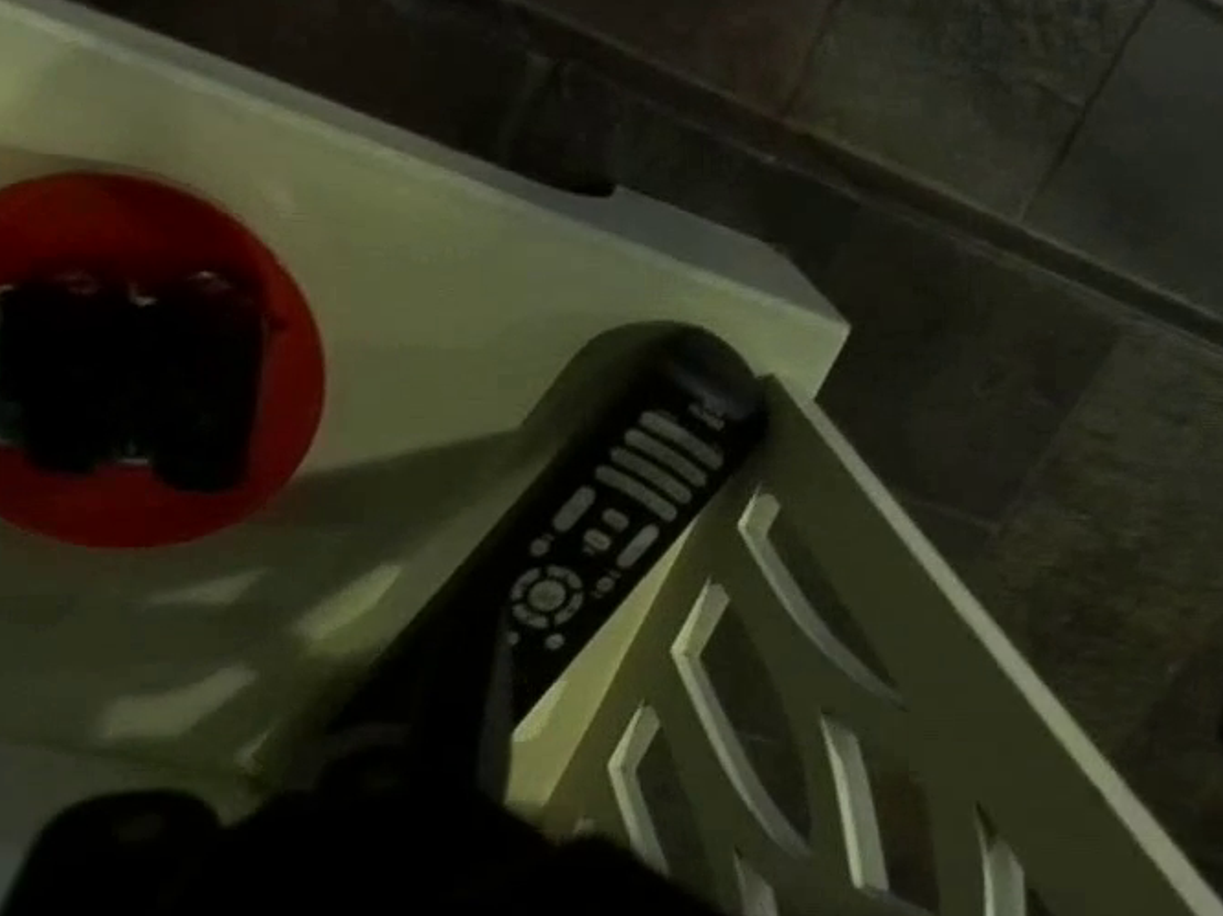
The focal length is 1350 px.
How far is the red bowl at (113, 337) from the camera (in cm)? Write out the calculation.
True size ~ 11.5 cm
Edges: (59, 538), (156, 182)
Size in pixels = sqrt((156 - 59)**2 + (538 - 182)**2) = 369 px
Depth = focal length * true size / size in pixels = 1350 * 11.5 / 369 = 42.1 cm
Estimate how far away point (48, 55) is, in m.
0.380
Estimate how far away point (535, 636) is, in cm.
49.4
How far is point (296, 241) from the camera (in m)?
0.425
